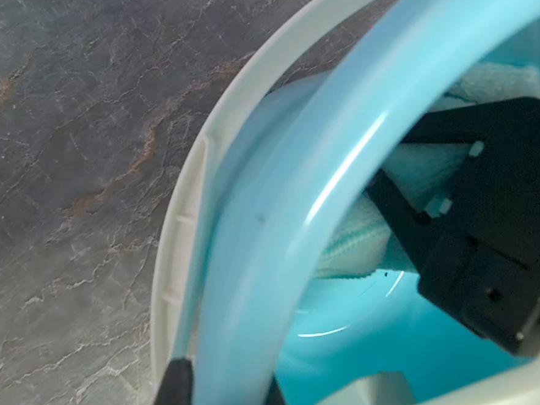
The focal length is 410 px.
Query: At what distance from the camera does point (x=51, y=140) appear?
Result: About 270 mm.
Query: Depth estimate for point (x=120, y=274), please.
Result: About 275 mm.
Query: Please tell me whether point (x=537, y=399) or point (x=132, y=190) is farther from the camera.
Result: Point (x=132, y=190).
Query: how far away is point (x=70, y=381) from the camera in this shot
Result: About 266 mm.
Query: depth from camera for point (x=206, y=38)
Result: About 294 mm.
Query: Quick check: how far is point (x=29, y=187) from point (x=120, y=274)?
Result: About 85 mm.
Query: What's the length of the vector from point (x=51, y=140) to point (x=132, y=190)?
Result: About 67 mm.
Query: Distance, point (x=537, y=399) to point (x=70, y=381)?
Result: About 253 mm.
